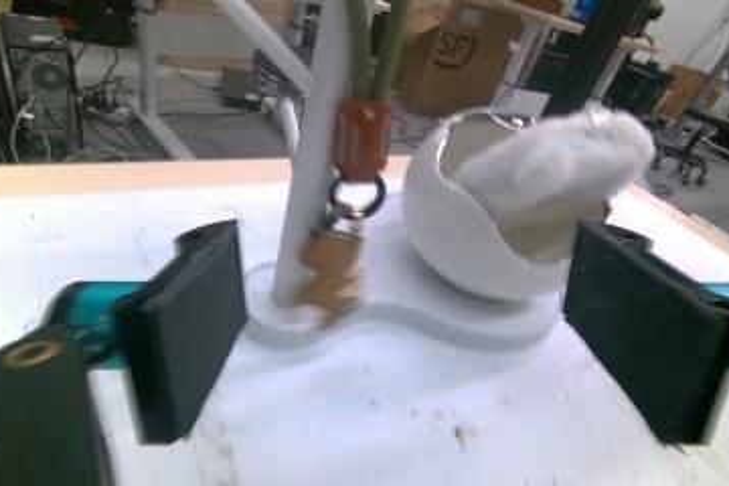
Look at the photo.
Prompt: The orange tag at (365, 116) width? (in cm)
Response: 2.1 centimetres

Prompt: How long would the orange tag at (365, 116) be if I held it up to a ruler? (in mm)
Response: 34 millimetres

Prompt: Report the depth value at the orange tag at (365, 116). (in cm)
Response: 17.1 centimetres

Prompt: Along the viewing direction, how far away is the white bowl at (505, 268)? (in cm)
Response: 25.2 centimetres

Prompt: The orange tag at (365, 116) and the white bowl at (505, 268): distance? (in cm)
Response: 13.0 centimetres

